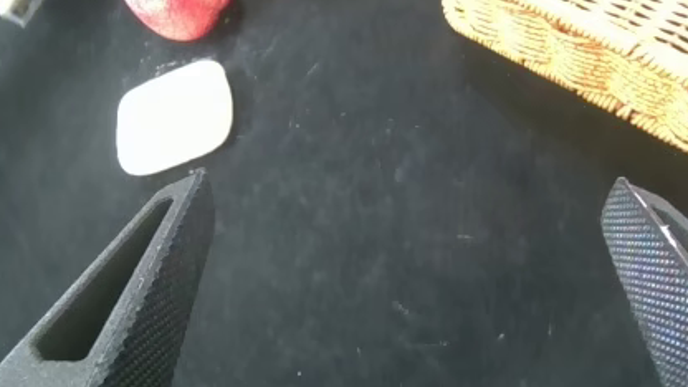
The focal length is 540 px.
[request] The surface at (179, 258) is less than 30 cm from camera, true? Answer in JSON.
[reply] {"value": true}
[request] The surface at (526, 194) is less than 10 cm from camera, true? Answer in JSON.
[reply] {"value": false}
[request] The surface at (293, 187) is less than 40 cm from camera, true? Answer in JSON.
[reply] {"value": true}
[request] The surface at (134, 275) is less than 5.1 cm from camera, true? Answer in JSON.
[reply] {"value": false}
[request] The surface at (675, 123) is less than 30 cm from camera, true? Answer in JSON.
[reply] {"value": true}
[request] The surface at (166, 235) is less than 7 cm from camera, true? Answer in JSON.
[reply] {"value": false}
